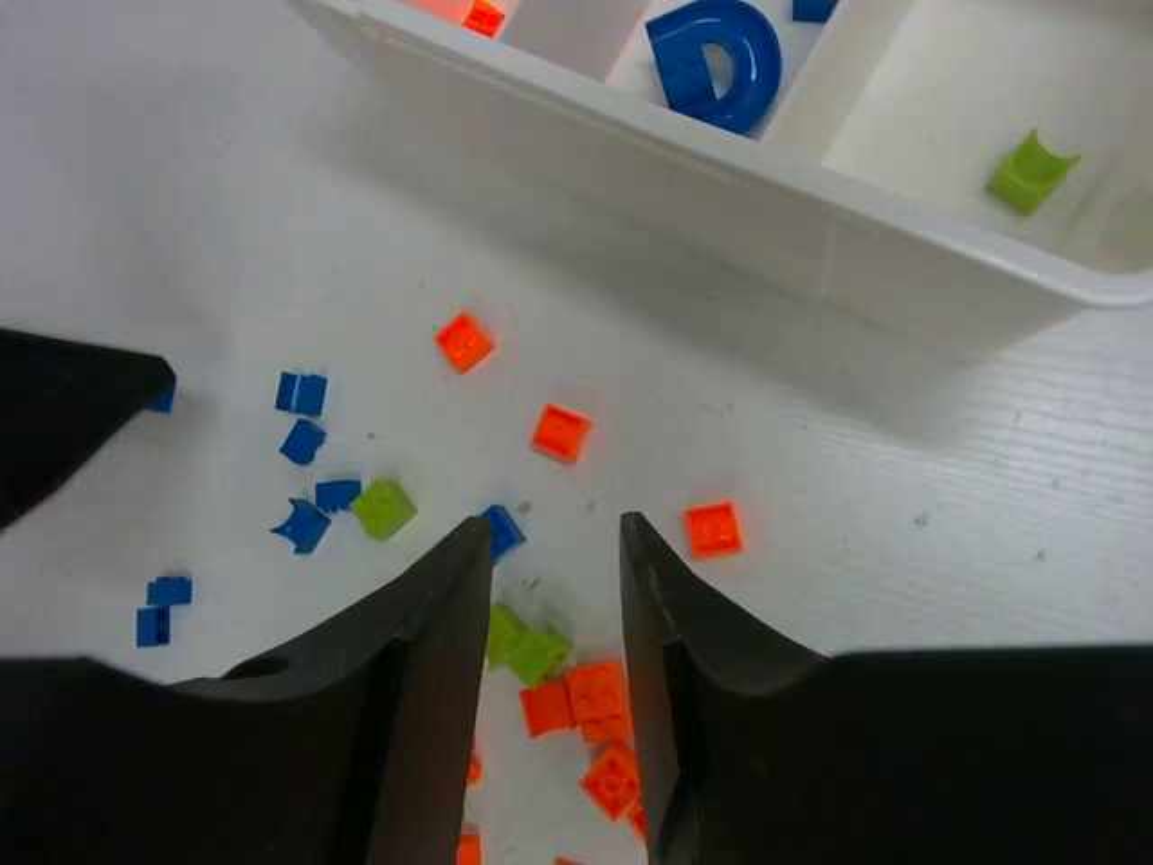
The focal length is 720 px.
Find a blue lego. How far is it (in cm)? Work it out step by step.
Location: (730, 26)
Endpoints: (661, 83), (780, 49)
Apparent size = sqrt((780 - 661)^2 + (83 - 49)^2) = 124 px
Actual size: about 4.0 cm
Distance from the camera = focal length * actual size / apparent size = 720 * 4.0 / 124 = 23.2 cm
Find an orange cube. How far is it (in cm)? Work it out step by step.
Location: (714, 530)
Endpoints: (708, 505), (718, 554)
Apparent size = sqrt((718 - 708)^2 + (554 - 505)^2) = 50 px
Actual size: about 1.6 cm
Distance from the camera = focal length * actual size / apparent size = 720 * 1.6 / 50 = 23.0 cm
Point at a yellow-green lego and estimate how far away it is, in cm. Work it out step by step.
Location: (382, 509)
Endpoints: (363, 525), (405, 491)
Apparent size = sqrt((405 - 363)^2 + (525 - 491)^2) = 54 px
Actual size: about 1.9 cm
Distance from the camera = focal length * actual size / apparent size = 720 * 1.9 / 54 = 25.3 cm
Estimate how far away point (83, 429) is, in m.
0.233
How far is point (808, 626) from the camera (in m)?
0.220
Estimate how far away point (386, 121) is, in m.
0.297
